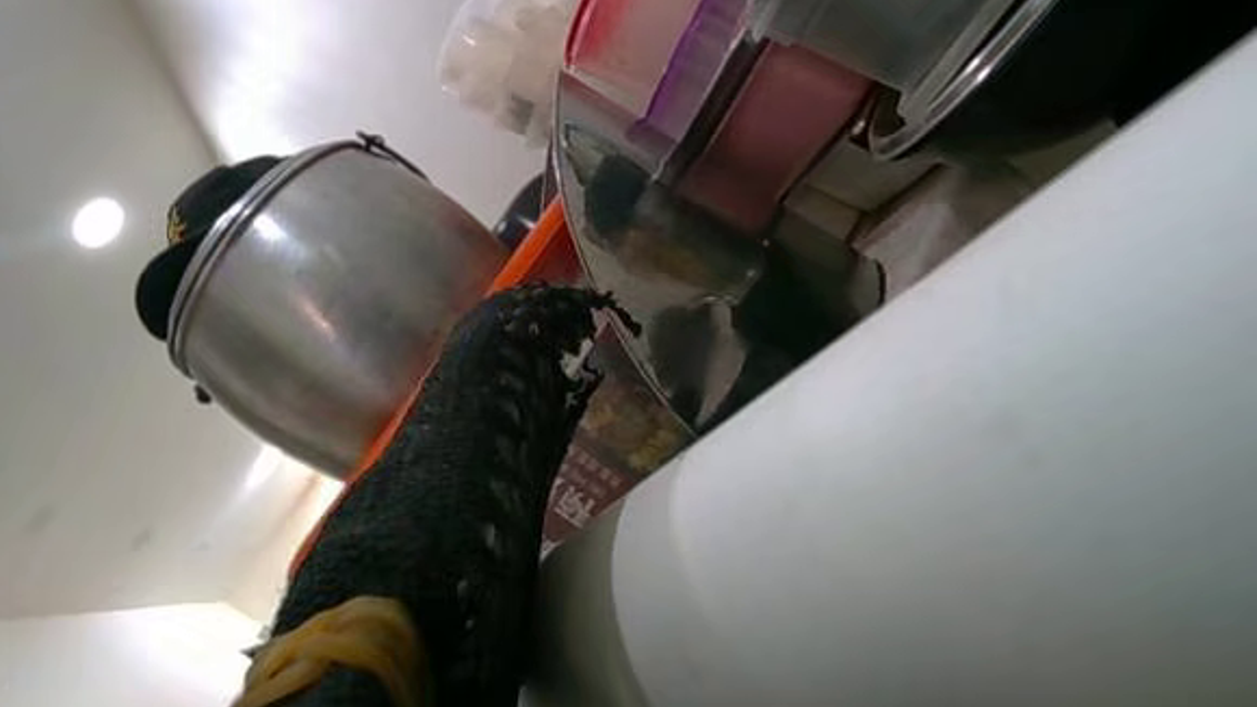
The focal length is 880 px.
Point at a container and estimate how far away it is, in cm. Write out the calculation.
Pixel: (326, 291)
Opposite edges: (235, 413), (415, 172)
Apparent size = sqrt((415 - 235)^2 + (413 - 172)^2) = 301 px
True size: about 26.9 cm
Distance from the camera = focal length * true size / apparent size = 880 * 26.9 / 301 = 78.6 cm
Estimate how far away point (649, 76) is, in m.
0.93
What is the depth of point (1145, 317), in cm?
8.8
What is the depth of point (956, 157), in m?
0.52
